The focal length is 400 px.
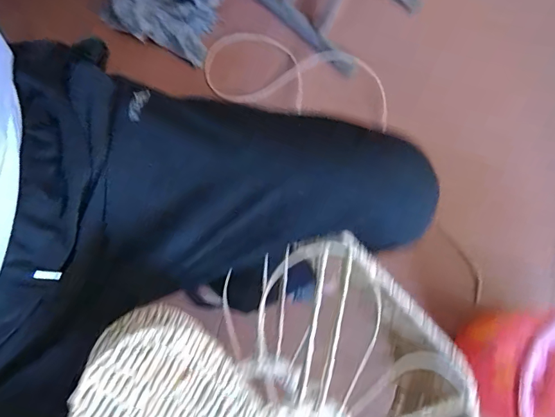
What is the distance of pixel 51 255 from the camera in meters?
0.34

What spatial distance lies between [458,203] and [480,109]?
241mm

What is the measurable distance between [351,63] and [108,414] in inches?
29.47

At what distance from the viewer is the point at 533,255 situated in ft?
2.94

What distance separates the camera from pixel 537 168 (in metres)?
0.81

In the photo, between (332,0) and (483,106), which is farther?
(332,0)

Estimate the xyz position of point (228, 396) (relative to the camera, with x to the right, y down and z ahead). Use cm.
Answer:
(-3.7, 14.3, 31.4)

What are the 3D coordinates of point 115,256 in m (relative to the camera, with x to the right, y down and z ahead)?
(-0.150, 0.043, 0.375)

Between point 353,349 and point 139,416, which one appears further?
point 353,349

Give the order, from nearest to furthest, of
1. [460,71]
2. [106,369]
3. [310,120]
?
[106,369], [310,120], [460,71]

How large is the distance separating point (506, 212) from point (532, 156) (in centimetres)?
14.8

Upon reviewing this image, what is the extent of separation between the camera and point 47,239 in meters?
0.34

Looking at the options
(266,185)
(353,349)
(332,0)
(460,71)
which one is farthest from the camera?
(332,0)

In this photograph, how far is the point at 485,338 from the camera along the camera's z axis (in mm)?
644

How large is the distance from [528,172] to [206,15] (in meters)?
0.75

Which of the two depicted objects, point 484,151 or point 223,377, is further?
point 484,151

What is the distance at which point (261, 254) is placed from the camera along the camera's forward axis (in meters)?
0.37

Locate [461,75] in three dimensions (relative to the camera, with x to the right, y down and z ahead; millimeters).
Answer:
(344, -249, 743)

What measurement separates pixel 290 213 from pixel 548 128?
0.65m

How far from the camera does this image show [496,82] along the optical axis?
740mm

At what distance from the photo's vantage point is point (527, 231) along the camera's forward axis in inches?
34.89

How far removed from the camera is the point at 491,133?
80.6 cm

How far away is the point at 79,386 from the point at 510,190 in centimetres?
87.9
